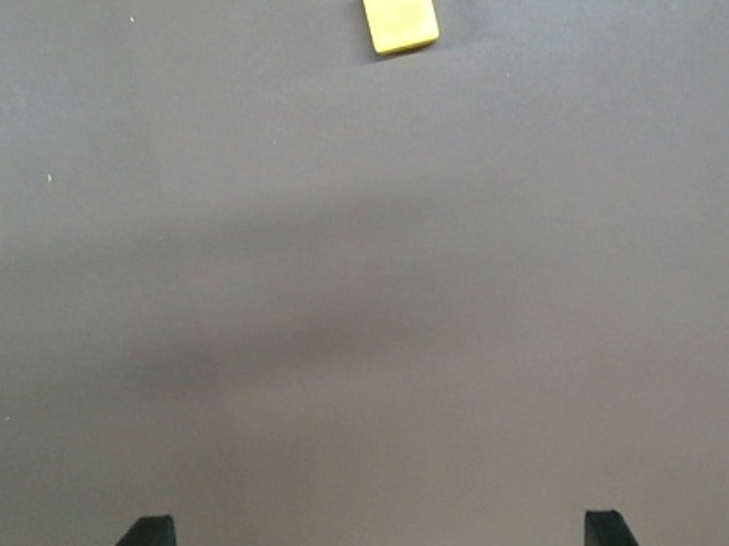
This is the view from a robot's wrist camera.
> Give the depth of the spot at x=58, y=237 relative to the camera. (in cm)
63.3 centimeters.
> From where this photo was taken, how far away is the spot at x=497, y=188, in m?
0.587 meters.
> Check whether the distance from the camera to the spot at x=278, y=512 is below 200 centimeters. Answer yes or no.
Yes.
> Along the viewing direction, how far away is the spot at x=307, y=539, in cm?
69.1 centimeters.
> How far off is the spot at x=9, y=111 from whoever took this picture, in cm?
60.8 centimeters.
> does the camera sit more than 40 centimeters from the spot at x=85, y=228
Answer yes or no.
Yes.
